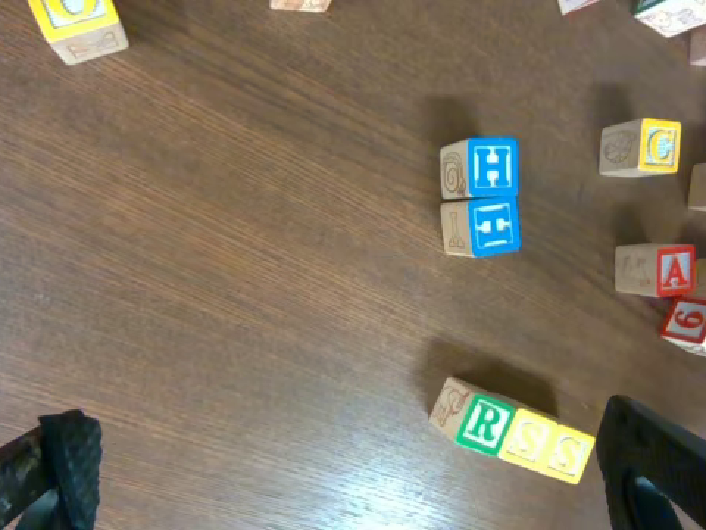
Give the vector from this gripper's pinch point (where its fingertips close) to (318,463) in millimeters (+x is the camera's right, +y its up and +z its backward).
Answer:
(-15, -78, -175)

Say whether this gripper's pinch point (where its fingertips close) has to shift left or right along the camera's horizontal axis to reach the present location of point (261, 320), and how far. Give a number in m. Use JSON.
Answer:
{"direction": "left", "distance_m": 0.045}

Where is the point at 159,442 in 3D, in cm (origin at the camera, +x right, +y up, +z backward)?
(-10.1, -9.2, -24.3)

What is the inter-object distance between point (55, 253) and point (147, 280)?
44mm

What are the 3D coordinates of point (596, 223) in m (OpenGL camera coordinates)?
(0.159, 0.027, -0.319)

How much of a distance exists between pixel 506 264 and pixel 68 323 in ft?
0.81

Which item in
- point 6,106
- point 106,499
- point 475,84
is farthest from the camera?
point 475,84

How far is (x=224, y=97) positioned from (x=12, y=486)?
0.21 meters

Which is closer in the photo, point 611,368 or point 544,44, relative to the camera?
point 544,44

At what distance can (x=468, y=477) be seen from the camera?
30.1 centimetres

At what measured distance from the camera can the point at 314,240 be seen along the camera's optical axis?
0.26 m

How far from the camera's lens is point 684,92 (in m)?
0.33

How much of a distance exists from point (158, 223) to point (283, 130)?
8.1 cm

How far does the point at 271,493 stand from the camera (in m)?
0.26

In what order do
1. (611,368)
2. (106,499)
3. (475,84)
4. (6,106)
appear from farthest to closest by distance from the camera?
(611,368) > (475,84) > (106,499) > (6,106)

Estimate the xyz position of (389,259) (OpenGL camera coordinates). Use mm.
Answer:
(20, 3, -275)

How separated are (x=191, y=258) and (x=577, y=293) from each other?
242 millimetres

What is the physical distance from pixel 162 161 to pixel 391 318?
0.493ft

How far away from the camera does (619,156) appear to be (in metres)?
0.30

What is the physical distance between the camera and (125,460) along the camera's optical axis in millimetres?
239

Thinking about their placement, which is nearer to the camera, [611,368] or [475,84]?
[475,84]

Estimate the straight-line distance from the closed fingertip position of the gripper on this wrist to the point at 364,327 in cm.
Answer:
17.8

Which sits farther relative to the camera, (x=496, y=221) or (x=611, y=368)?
(x=611, y=368)

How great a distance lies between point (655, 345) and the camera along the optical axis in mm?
339

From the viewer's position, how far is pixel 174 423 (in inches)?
9.63

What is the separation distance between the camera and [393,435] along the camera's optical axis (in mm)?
283

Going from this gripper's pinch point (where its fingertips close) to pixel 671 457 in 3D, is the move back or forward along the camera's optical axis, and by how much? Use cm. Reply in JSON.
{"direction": "back", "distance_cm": 2.3}
